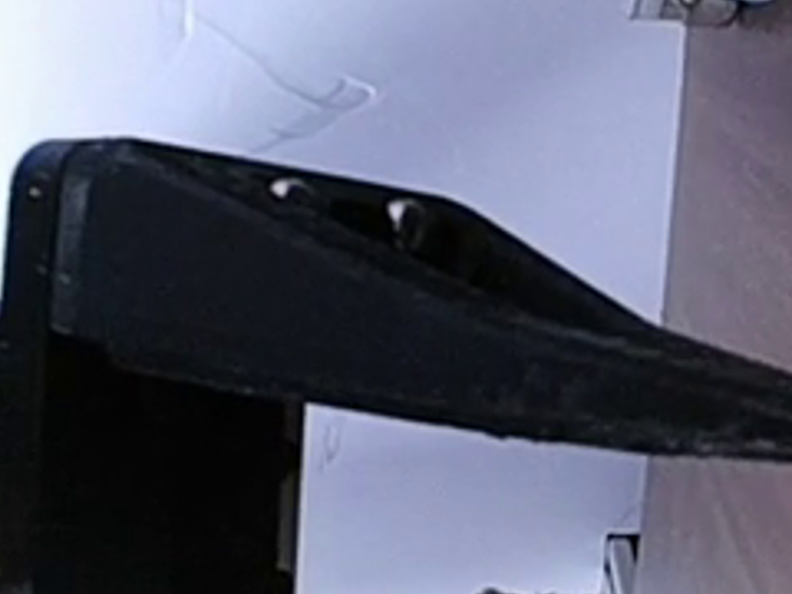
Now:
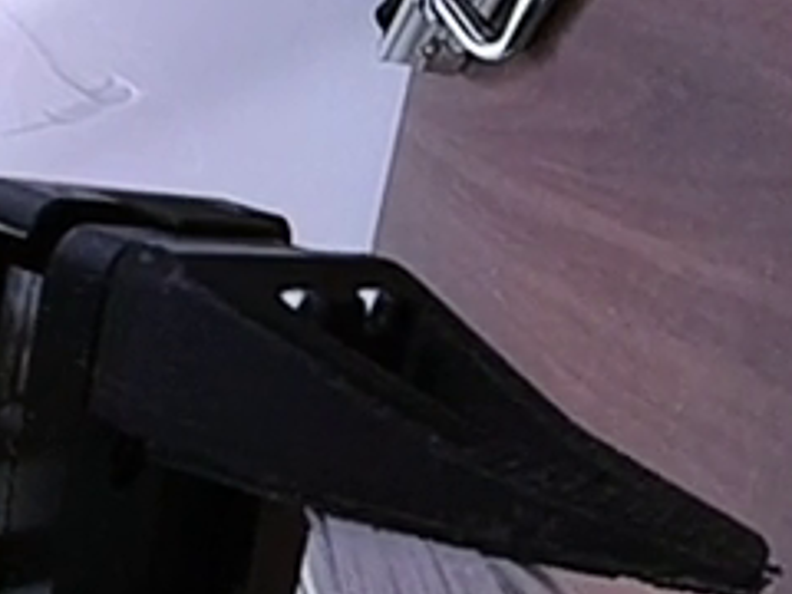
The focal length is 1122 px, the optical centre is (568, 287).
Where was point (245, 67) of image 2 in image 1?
[496, 46]
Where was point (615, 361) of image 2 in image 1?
out of view
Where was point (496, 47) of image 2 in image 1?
out of view
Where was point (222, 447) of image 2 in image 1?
moved
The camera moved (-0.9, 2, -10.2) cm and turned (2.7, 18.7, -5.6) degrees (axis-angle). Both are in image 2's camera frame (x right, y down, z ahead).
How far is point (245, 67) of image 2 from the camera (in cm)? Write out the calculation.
Same point in image 1: (496, 46)
Lens distortion: too large to triangulate
Depth by eye: about 55.0 cm
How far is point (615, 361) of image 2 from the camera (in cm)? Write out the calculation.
Same point in image 1: out of view, so can't triangulate
Depth by eye: about 27.7 cm
